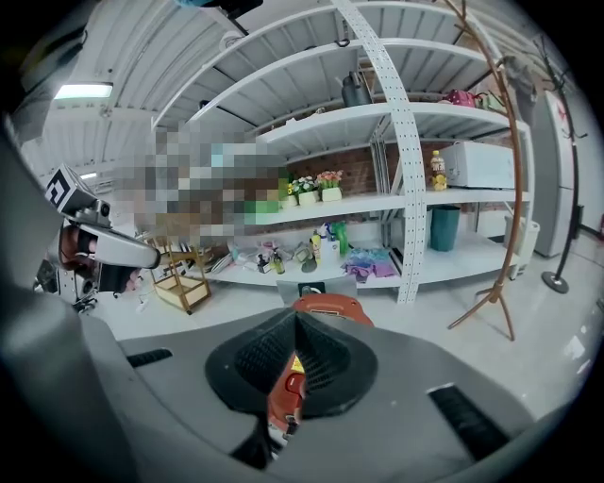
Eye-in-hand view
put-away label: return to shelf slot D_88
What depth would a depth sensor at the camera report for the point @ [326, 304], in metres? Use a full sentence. Measured from the camera, the point @ [326, 304] is 0.310m away.
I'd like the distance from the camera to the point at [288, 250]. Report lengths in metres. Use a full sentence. Relative to the camera, the point at [288, 250] sits at a depth of 1.358m.
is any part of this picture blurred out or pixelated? yes, a patch on the left side of the shelves is heavily pixelated.
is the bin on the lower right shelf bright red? no, it's a dark teal green.
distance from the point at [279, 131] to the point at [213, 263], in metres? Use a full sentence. The straight-line distance between the point at [279, 131] and the point at [213, 263] is 1.203m.
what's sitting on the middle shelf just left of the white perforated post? small potted flowers in pale pots.
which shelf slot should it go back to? slot D_88
